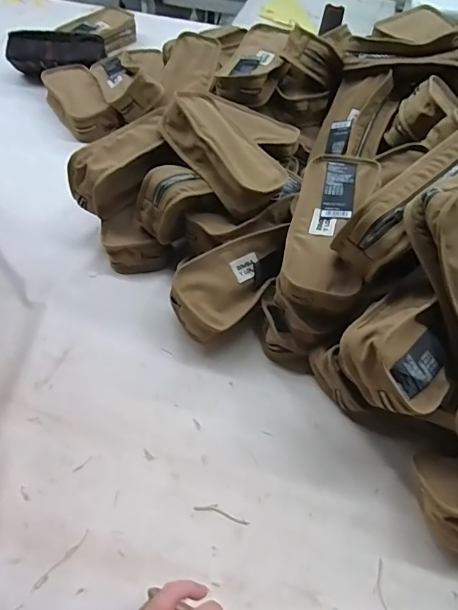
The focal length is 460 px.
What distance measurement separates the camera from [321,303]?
49.7cm

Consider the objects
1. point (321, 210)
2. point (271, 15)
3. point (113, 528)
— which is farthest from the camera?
point (271, 15)

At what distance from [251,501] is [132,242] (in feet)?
1.164

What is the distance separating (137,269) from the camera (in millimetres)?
643

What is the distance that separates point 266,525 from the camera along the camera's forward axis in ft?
1.470

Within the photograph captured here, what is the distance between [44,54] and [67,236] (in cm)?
44.7

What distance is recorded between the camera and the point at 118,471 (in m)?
0.475

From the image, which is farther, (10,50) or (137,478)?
(10,50)

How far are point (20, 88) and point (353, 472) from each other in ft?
3.154

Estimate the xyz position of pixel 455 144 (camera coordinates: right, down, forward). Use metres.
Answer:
(0.226, -0.160, 0.462)

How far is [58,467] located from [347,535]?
0.294 m

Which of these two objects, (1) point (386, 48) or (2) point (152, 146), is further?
(1) point (386, 48)

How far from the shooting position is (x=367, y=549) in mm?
437

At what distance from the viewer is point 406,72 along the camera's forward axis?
2.302ft

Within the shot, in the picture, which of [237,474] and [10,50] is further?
[10,50]

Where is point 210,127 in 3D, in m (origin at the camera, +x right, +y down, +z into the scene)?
(-0.024, -0.231, 0.604)

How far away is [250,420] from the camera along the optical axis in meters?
0.513

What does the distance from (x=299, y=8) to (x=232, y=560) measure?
5.148 feet

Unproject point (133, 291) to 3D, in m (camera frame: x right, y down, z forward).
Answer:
(-0.130, -0.018, 0.631)

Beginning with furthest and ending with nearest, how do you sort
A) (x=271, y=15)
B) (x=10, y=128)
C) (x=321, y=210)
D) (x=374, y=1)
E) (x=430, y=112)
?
(x=374, y=1) > (x=271, y=15) > (x=10, y=128) > (x=430, y=112) > (x=321, y=210)

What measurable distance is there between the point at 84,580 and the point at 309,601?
0.201 m

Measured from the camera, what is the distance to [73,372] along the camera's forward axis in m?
0.547

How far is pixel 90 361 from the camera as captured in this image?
55.8 cm
